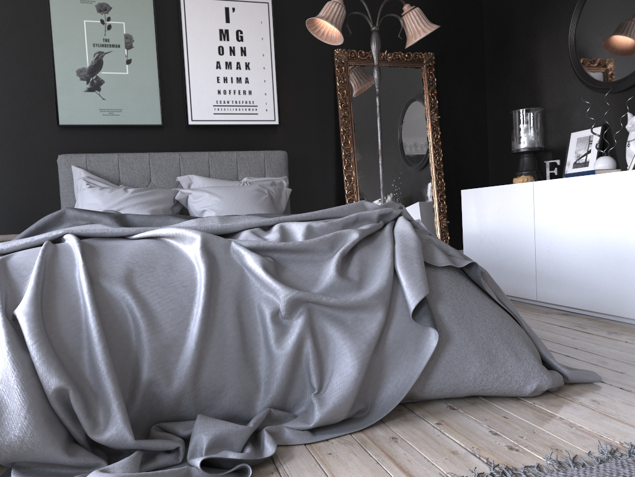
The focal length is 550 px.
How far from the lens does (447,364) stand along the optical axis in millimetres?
2013

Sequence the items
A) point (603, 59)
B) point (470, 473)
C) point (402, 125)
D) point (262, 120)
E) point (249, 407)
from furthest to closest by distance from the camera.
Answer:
point (402, 125) → point (262, 120) → point (603, 59) → point (249, 407) → point (470, 473)

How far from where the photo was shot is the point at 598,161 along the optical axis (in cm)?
365

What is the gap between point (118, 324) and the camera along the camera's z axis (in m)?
1.79

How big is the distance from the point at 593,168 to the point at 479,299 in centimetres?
245

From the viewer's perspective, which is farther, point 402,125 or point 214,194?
point 402,125

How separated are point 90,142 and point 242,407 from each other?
3.24m

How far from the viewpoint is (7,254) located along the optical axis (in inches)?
82.6

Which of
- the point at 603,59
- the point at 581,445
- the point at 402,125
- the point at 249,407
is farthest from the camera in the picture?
the point at 402,125

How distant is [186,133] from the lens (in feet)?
14.9

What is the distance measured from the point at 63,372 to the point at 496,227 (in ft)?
11.4

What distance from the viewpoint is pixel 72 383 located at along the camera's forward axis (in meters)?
1.59

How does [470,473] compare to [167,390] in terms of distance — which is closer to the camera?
[470,473]

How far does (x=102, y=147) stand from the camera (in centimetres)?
436

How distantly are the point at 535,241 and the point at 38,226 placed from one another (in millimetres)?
3119

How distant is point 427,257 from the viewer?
7.32ft

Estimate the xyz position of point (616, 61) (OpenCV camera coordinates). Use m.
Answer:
(2.10, -1.32, 3.86)

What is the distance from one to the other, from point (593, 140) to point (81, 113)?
3890mm

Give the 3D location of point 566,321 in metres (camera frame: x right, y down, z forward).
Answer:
(1.53, 0.44, 3.37)

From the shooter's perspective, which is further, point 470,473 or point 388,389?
point 388,389

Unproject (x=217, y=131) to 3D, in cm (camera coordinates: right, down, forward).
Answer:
(-84, -99, 462)

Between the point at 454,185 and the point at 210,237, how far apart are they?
3.76m

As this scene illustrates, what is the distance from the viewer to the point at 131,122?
4.37 meters
